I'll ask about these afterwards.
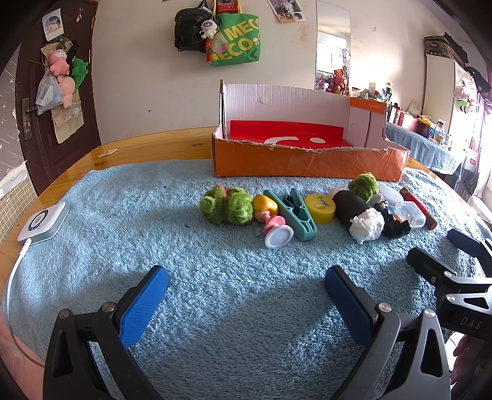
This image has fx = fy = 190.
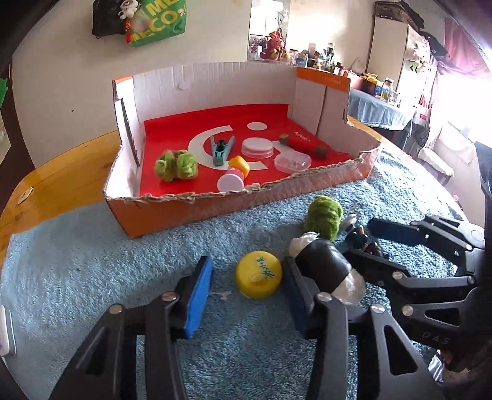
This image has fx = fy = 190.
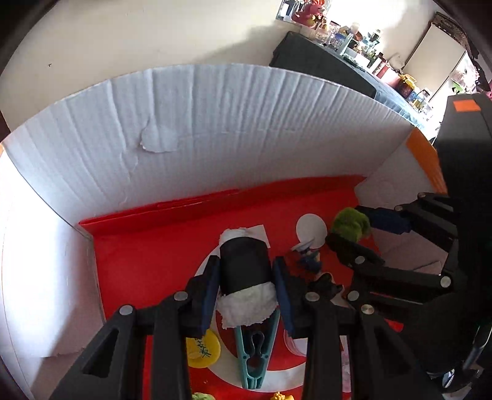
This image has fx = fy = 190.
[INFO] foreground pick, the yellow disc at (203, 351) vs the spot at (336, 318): the spot at (336, 318)
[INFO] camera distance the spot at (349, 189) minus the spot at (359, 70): -35.0 cm
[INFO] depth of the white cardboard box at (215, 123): 7.7 cm
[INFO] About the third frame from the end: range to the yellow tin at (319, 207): 14.9 cm
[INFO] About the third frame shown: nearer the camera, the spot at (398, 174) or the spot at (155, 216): the spot at (155, 216)
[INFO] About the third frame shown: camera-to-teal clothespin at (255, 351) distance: 9.6 cm
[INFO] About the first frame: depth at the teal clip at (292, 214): 14.0 cm
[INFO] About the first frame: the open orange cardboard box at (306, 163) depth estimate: 19.4 cm
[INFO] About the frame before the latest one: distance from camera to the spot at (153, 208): 11.2 cm
